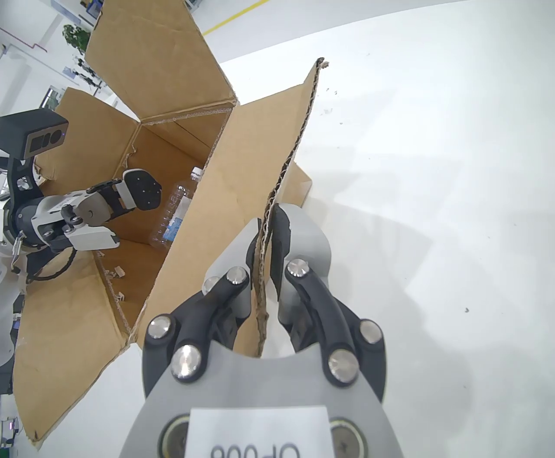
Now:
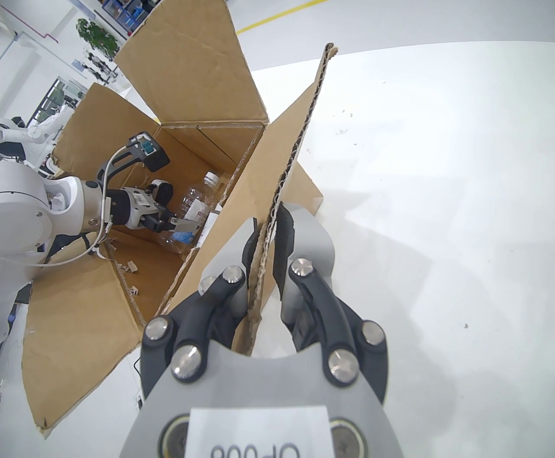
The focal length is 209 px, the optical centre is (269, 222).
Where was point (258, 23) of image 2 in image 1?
[244, 10]
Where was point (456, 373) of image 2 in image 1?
[459, 357]
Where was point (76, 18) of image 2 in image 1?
[62, 25]
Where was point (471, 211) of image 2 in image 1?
[468, 182]
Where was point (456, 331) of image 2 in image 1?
[457, 312]
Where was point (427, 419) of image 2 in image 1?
[429, 406]
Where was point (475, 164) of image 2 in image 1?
[470, 130]
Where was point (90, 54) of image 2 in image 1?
[79, 60]
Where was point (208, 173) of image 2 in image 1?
[194, 168]
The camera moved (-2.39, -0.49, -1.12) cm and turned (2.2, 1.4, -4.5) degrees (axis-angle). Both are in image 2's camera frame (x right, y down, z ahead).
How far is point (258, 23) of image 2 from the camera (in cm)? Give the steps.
Match in image 1: (244, 10)
Lens distortion: too large to triangulate
Estimated depth ≈ 231.7 cm
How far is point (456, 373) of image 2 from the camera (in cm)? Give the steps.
Match in image 1: (459, 357)
Lens distortion: too large to triangulate
Estimated depth ≈ 17.2 cm
